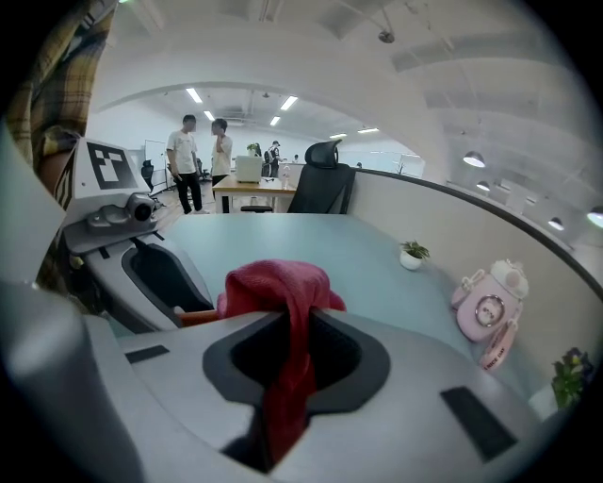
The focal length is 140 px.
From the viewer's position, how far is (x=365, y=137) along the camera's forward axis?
14.315ft

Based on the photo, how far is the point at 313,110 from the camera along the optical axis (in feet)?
11.90

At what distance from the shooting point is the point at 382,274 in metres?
0.31

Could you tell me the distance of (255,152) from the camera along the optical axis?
132.5cm

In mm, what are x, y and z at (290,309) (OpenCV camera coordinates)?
(-8, 50, 92)

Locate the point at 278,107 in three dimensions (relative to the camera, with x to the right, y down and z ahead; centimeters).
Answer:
(-78.6, -419.3, 356.6)

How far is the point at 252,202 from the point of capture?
3.35m

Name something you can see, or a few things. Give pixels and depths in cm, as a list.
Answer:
- crimson towelling cloth (282, 292): 9.6 cm

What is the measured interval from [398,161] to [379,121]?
198.9 cm

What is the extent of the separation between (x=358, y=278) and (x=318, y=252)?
4.70 inches

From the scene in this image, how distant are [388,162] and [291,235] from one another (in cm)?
529.8

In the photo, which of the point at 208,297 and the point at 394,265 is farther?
the point at 394,265

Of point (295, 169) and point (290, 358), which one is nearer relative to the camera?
point (290, 358)

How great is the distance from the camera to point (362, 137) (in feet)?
14.58

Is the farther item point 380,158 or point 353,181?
point 380,158

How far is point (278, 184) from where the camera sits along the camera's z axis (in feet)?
4.73

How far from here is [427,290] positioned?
27.0 cm

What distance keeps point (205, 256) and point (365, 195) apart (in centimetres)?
70.0
